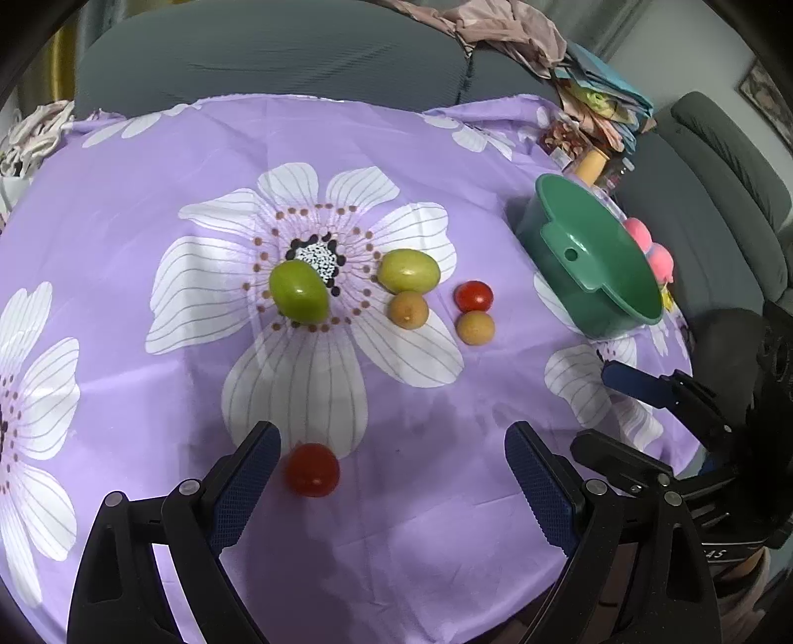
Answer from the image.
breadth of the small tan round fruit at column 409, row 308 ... 1.1 inches
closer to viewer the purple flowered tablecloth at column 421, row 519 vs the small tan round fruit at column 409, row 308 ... the purple flowered tablecloth
